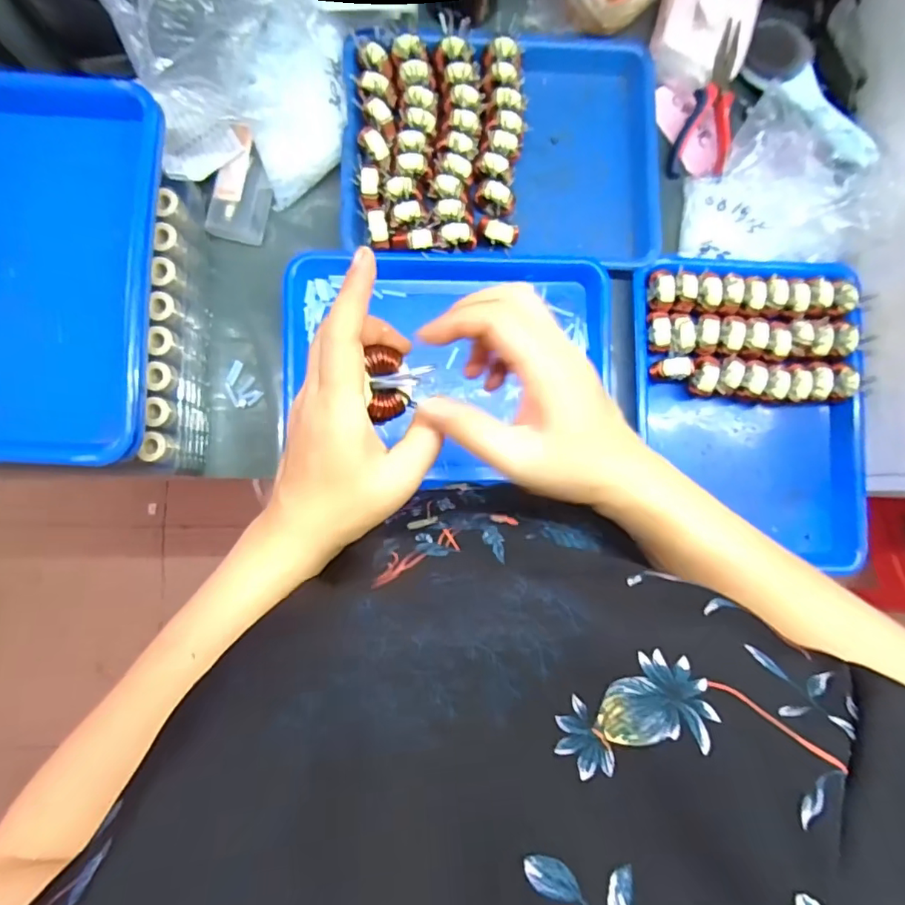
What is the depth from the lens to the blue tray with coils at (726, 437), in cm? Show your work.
Opposite edges: (833, 264), (833, 577)
Physical span parallel to the image plane ≈ 33.9 cm
Span in pixels = 577 - 264 = 313 px
Focal length ≈ 530 px
Depth = focal length × physical span / span in pixels = 530 × 33.9 / 313 = 57.4 cm
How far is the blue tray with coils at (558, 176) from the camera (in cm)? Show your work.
Opposite edges: (341, 151), (657, 151)
Physical span parallel to the image plane ≈ 33.8 cm
Span in pixels = 657 - 341 = 316 px
Depth = focal length × physical span / span in pixels = 530 × 33.8 / 316 = 56.7 cm
